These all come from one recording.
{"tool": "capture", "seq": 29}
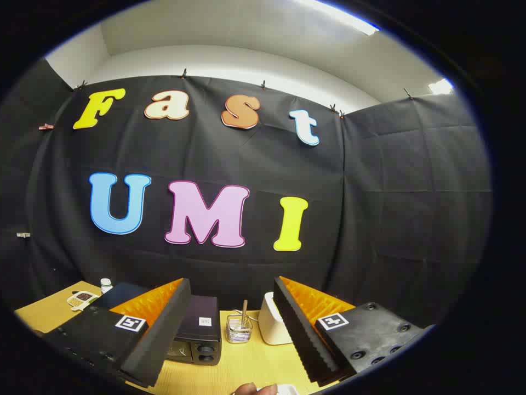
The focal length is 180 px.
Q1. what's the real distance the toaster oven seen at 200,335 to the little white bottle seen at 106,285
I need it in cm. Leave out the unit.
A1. 41.1

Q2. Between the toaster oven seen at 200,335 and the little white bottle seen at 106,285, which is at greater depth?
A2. little white bottle

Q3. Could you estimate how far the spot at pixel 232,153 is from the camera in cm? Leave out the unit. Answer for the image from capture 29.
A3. 86.6

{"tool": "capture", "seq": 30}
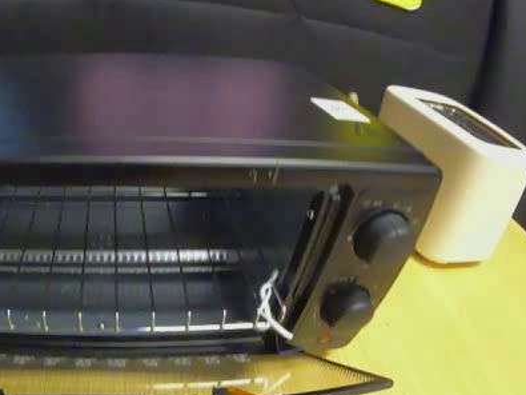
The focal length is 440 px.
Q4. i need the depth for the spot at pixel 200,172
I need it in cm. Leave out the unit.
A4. 18.5

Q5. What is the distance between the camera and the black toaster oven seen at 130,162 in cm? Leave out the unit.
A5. 17.3

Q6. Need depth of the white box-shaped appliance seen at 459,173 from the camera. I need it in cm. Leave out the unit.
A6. 44.1

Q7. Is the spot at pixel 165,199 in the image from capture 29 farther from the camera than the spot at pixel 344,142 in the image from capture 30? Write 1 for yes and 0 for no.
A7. 1

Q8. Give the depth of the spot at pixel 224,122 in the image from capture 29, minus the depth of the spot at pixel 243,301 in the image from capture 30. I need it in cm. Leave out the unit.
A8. 57.8

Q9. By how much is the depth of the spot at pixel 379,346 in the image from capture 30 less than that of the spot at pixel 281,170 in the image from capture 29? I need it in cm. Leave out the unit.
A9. 59.7

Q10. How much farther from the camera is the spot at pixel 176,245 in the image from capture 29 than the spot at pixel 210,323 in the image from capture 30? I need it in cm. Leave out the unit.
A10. 42.4

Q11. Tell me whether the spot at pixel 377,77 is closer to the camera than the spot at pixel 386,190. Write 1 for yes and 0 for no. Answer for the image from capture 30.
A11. 0

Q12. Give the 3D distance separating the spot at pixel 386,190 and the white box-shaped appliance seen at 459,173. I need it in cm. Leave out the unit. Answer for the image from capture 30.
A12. 25.9

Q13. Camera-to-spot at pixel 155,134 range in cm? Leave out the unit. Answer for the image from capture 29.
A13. 73.4

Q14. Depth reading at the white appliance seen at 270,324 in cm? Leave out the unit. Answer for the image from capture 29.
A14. 41.6

